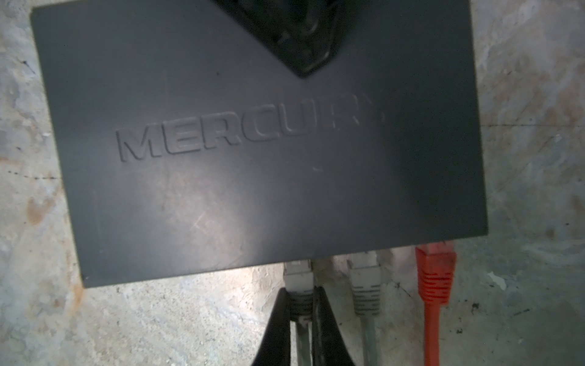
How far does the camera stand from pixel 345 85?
78 mm

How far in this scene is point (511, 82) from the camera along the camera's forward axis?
0.097m

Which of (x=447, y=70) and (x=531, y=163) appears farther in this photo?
(x=531, y=163)

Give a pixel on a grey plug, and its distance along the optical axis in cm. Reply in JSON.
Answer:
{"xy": [299, 275], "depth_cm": 9.2}

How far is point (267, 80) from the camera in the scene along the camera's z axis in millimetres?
78

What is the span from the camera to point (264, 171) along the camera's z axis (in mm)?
80

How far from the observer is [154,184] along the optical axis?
81 millimetres

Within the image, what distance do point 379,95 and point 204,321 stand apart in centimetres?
13.1

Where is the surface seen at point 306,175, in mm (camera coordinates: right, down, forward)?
(2, -1, 80)

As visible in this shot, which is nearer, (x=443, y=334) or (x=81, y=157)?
(x=81, y=157)

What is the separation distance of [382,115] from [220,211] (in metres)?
0.071

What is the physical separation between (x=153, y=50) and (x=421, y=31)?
10.0 centimetres

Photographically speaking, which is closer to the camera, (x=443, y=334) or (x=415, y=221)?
(x=415, y=221)

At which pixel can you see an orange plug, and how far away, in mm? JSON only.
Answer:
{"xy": [435, 272], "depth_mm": 92}

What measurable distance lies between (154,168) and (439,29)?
0.388 feet

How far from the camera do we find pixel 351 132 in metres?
0.079

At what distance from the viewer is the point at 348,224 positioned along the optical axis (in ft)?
0.264

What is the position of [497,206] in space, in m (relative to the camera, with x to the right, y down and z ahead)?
(0.096, 0.012, 0.101)

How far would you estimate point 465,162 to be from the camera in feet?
0.260
